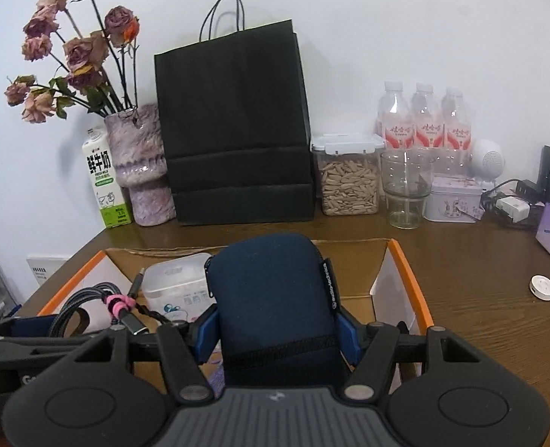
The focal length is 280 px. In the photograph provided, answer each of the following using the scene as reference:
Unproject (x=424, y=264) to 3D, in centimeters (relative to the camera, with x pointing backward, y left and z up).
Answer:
(-32.0, -19.2, -5.0)

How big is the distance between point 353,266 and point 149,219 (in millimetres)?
437

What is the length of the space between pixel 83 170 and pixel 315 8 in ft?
2.317

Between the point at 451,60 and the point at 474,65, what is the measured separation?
5.5 cm

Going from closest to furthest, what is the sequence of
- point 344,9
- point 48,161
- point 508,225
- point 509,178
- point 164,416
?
point 164,416, point 508,225, point 344,9, point 509,178, point 48,161

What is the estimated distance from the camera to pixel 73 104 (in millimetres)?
415

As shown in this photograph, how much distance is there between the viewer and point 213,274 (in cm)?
14.1

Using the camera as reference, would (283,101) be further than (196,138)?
No

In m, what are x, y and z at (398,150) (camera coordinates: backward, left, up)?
(-0.433, -0.208, 0.127)

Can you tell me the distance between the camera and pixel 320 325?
4.74 inches

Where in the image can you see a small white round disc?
(542, 287)

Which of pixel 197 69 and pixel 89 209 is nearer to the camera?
pixel 197 69

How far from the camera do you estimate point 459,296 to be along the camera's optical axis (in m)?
0.256

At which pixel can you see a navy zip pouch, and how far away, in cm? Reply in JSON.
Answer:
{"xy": [274, 292], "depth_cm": 13.0}

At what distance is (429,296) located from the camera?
0.876 feet

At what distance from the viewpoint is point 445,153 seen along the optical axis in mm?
438

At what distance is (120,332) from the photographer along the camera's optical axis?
0.079 metres

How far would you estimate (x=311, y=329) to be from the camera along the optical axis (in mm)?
119

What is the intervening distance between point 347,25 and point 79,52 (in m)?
0.467
